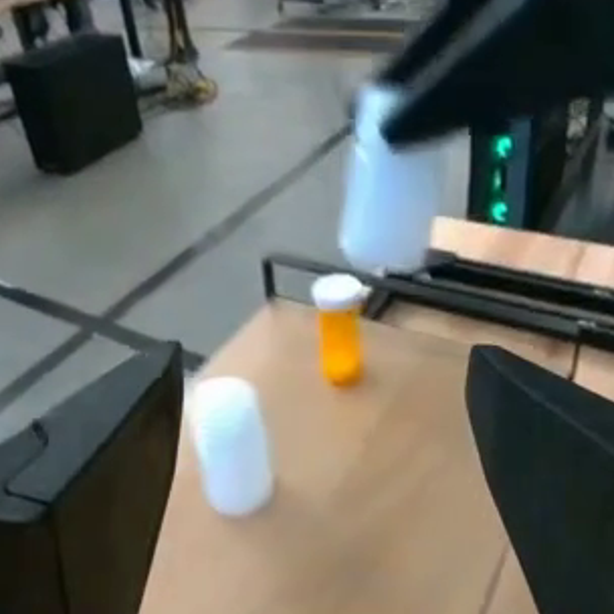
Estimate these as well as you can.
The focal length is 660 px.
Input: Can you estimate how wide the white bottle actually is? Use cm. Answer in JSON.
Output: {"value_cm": 3.3}
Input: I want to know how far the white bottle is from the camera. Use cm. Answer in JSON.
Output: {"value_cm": 28.9}
